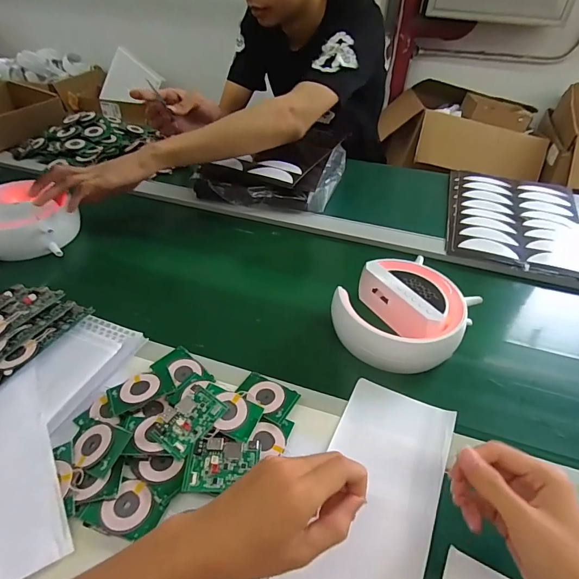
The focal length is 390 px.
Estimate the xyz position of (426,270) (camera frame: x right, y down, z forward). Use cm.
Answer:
(17.4, -2.5, 49.8)

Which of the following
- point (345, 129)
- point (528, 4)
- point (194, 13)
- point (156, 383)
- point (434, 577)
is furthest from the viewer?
point (194, 13)

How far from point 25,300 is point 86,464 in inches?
8.56

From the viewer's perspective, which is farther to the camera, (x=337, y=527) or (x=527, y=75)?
(x=527, y=75)

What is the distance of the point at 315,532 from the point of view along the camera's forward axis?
9.98 inches

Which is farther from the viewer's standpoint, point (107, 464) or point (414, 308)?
point (414, 308)

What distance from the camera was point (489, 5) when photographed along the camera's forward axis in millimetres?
1360

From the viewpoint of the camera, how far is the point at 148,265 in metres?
0.77

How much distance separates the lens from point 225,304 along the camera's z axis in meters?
0.93

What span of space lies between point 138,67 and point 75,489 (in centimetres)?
200.1

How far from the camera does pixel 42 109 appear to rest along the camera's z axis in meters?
0.82

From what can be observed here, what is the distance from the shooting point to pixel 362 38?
80.8 cm

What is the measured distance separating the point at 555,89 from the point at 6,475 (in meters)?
2.14

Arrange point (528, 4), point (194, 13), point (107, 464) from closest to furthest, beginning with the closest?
point (107, 464)
point (528, 4)
point (194, 13)

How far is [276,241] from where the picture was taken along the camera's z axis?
0.95m

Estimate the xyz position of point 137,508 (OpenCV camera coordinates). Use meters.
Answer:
(-0.123, 0.177, 0.316)

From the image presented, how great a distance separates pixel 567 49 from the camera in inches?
60.26

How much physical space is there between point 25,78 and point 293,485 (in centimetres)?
222.9

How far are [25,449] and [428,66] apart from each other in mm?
1914

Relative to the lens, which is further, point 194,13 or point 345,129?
point 194,13

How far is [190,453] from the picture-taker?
1.120ft

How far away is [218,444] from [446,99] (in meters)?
1.67

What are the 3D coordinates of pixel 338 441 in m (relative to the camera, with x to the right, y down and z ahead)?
(0.046, 0.144, 0.370)
